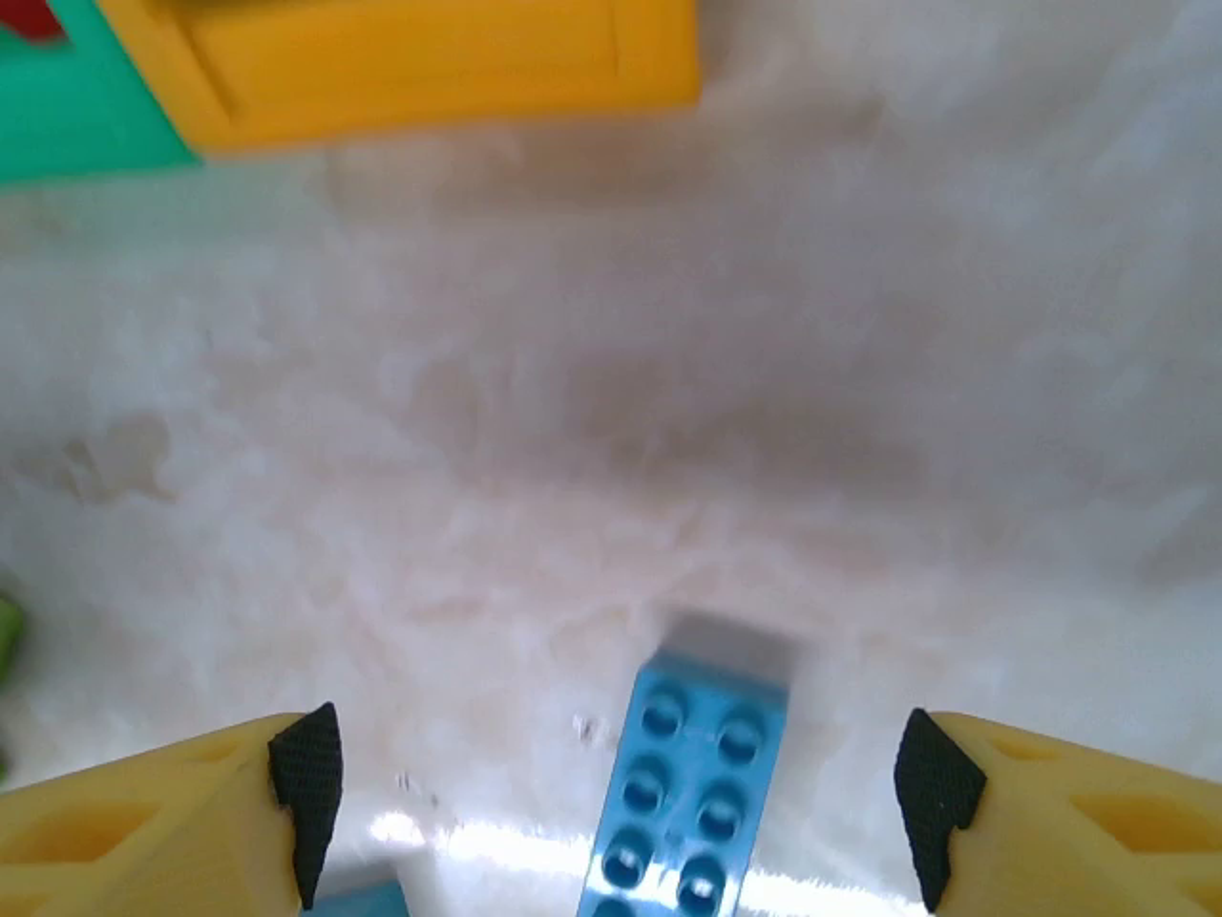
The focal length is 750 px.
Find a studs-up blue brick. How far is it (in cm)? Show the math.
Location: (701, 726)
Edge pixels: (612, 781), (758, 819)
Apparent size = √((758 - 612)² + (819 - 781)²) = 151 px
True size ≈ 3.1 cm
Depth = focal length · true size / apparent size = 750 · 3.1 / 151 = 15.4 cm
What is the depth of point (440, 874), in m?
0.189
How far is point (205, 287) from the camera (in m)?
0.213
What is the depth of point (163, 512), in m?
0.215
